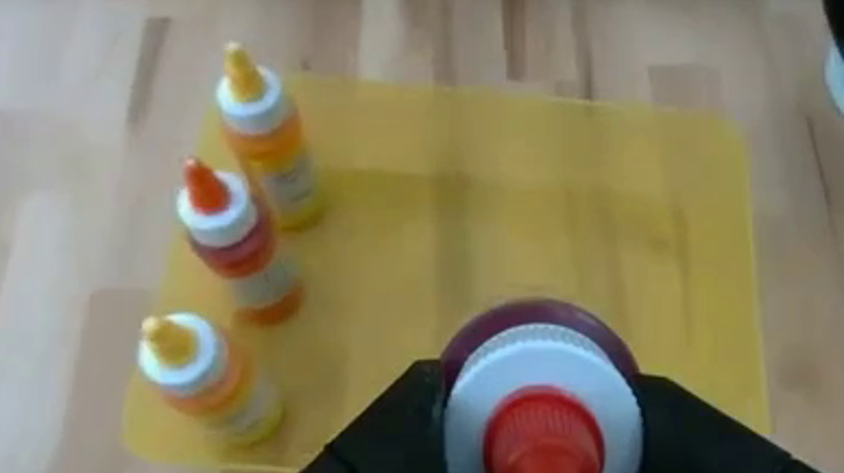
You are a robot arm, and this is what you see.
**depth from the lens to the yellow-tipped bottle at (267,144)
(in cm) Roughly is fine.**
approximately 31 cm

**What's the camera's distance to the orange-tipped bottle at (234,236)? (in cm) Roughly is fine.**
approximately 28 cm

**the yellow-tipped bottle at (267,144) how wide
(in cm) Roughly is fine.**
approximately 3 cm

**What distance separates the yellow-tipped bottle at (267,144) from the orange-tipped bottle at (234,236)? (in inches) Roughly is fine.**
approximately 2 in

